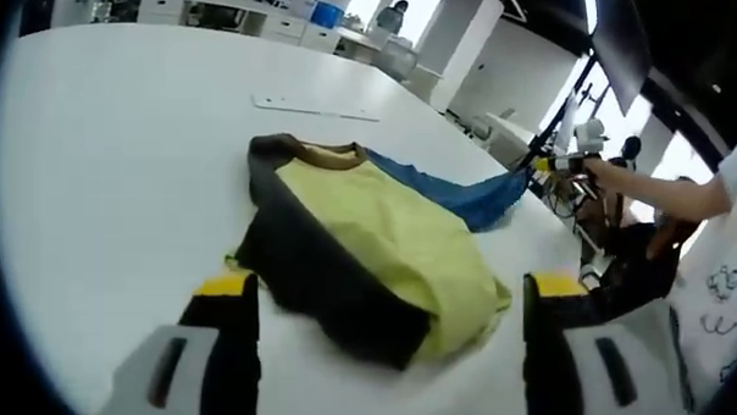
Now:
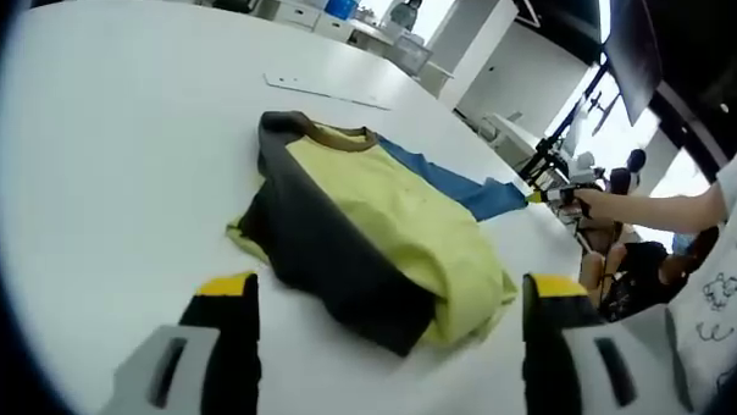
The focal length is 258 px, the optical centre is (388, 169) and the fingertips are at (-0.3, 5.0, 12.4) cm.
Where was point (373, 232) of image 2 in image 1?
[364, 254]
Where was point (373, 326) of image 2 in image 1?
[370, 344]
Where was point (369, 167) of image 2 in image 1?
[359, 185]
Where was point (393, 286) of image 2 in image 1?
[385, 305]
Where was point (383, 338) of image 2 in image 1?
[380, 355]
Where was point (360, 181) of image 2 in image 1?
[350, 200]
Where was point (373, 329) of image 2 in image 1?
[370, 346]
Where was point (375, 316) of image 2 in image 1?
[370, 334]
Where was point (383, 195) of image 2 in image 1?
[373, 214]
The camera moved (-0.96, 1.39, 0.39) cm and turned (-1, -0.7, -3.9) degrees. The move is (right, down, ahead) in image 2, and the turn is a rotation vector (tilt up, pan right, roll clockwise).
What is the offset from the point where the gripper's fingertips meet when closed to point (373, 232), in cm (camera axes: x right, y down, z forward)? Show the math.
Same point in image 1: (364, 254)
Lens distortion: too large to triangulate
Depth by eye ≈ 20.0 cm
Right of the camera = (x - centre x) · depth / focal length = (373 - 388) · 20.0 / 258 = -1.2 cm
Down from the camera = (y - centre y) · depth / focal length = (232 - 169) · 20.0 / 258 = 4.9 cm
From the fingertips = (right, down, depth) - fingertips = (-1.2, 4.9, 20.0) - (-0.3, 5.0, 12.4) = (-0.9, -0.1, 7.6) cm
Between the fingers? no
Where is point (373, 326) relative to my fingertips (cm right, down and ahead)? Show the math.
Same point in image 1: (370, 344)
Lens distortion: too large to triangulate
Depth by eye ≈ 15.6 cm
Right of the camera ≈ -1.0 cm
Down from the camera ≈ 11.0 cm
From the fingertips = (right, down, depth) - fingertips = (-1.0, 11.0, 15.6) - (-0.3, 5.0, 12.4) = (-0.7, 6.0, 3.2) cm
Between the fingers? no
